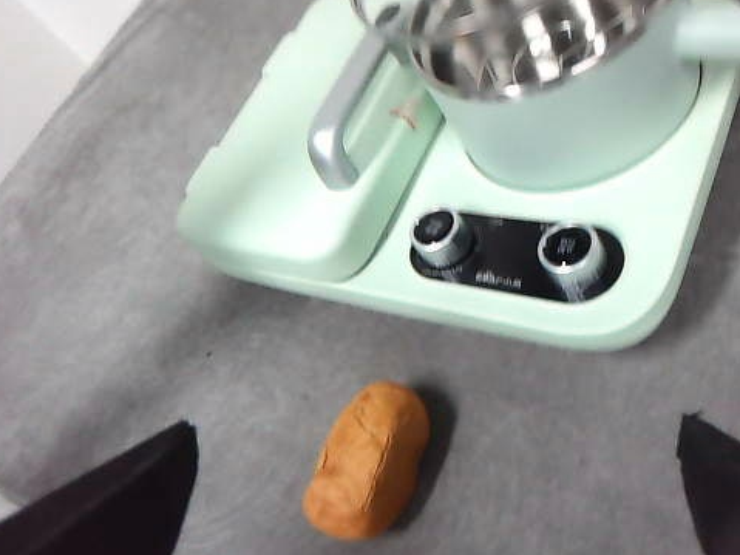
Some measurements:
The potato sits 26.9 cm from the gripper's fingertips.
